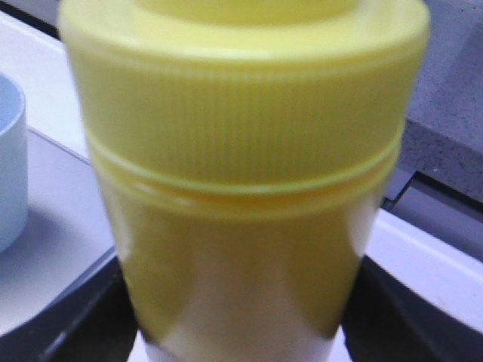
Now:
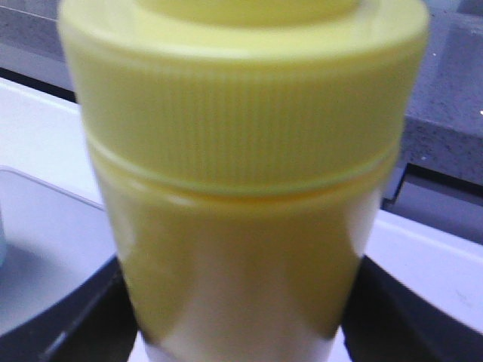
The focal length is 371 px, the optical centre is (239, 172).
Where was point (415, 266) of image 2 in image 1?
[408, 271]
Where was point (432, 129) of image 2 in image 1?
[450, 144]
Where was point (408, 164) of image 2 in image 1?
[417, 172]
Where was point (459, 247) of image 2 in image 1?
[451, 257]
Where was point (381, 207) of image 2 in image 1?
[382, 207]
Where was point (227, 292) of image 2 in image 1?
moved
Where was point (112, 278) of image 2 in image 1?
on the gripper
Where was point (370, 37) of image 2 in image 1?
moved
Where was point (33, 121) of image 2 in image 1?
[46, 71]
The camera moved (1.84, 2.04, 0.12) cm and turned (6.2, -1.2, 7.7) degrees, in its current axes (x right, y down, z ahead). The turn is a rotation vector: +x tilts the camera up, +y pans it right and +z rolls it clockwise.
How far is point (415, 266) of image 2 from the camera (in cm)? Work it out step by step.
In image 1: (408, 271)
Lens distortion: small
With the camera's turn undone = (408, 271) rotated by (-6.2, 1.2, -7.7) degrees = (438, 291)
Disparity in y = 291 − 266 = 25 px
Pixels from centre = 291 − 172 = 119 px
Depth = (focal length × move down − pixels from centre × move ahead) ÷ disparity = (371 × 2.04 − 119 × 0.12) ÷ 25 = (756.84 − 14.28) ÷ 25 = 742.56 ÷ 25 = 29.7 cm
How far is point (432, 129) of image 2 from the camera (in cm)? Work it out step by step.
In image 1: (450, 144)
Lens distortion: small
With the camera's turn undone = (450, 144) rotated by (-6.2, 1.2, -7.7) degrees = (456, 155)
Disparity in y = 155 − 129 = 26 px
Pixels from centre = 155 − 172 = -17 px
Depth = (focal length × move down − pixels from centre × move ahead) ÷ disparity = (371 × 2.04 − (-17) × 0.12) ÷ 26 = (756.84 − (-2.04)) ÷ 26 = 758.88 ÷ 26 = 29.2 cm
